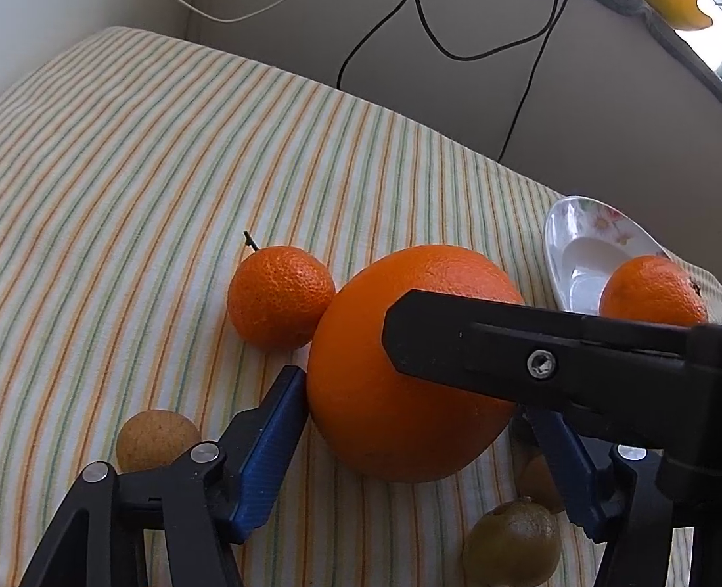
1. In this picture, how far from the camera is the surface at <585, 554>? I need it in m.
That's 0.124 meters.
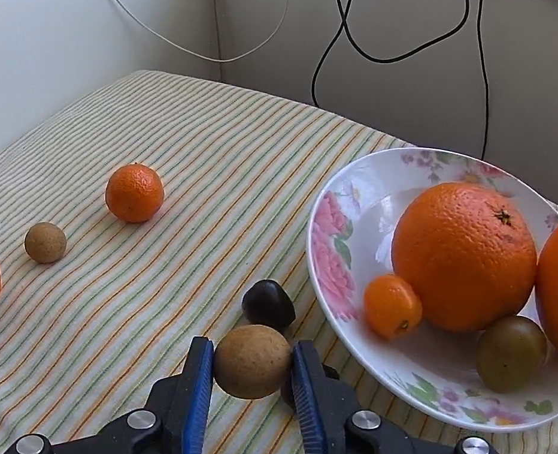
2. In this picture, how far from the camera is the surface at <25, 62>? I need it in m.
That's 0.286 meters.
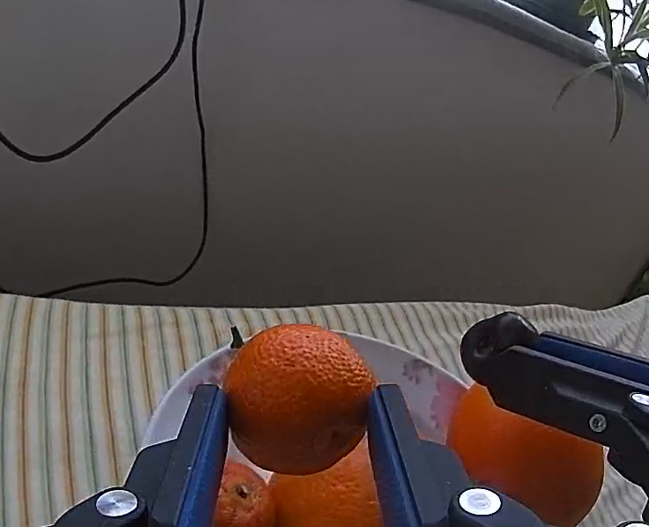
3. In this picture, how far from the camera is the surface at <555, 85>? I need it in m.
That's 0.499 meters.
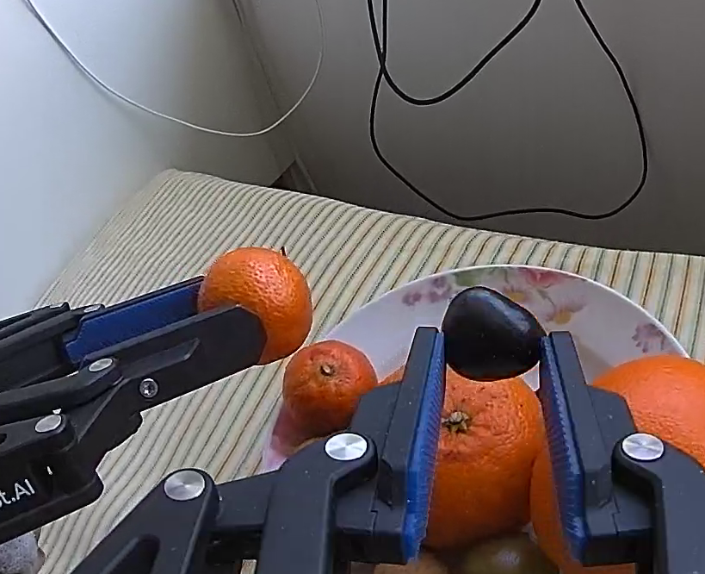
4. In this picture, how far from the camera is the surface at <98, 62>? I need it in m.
That's 0.422 meters.
